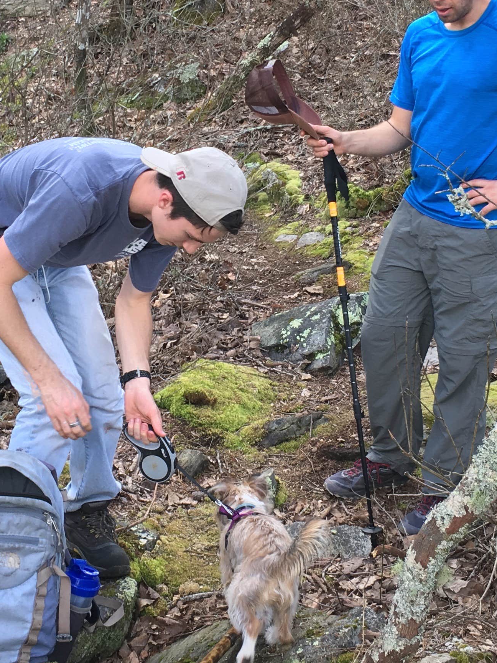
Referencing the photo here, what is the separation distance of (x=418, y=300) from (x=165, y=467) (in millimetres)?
1391

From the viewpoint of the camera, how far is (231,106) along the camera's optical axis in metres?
9.86

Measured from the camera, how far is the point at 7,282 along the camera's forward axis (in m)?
3.47

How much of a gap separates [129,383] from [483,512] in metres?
1.62

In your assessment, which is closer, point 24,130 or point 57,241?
point 57,241

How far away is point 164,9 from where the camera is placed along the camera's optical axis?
11.3 meters

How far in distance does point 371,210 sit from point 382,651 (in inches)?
205

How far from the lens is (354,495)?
509 cm

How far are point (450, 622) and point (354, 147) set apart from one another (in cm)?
211

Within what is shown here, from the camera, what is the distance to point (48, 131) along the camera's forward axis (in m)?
7.50

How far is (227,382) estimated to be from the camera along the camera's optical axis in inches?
250

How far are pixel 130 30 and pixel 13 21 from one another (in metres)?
1.83

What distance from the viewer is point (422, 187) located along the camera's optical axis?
14.3 ft

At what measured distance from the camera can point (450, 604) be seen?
400 centimetres

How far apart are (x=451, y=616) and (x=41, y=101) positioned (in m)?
6.48

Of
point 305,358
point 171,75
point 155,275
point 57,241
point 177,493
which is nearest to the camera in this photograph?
point 57,241

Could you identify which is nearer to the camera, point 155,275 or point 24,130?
point 155,275

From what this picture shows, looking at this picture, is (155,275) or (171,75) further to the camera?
(171,75)

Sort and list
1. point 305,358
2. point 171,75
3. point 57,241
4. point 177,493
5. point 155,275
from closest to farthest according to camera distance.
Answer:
1. point 57,241
2. point 155,275
3. point 177,493
4. point 305,358
5. point 171,75

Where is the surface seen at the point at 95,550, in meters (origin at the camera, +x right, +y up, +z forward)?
(-0.67, -0.94, 4.35)

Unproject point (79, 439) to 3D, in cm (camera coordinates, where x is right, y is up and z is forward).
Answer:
(-71, -44, 413)

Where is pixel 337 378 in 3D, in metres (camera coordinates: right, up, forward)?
(0.58, -0.29, 6.46)

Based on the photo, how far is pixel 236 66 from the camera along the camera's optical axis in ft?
32.5
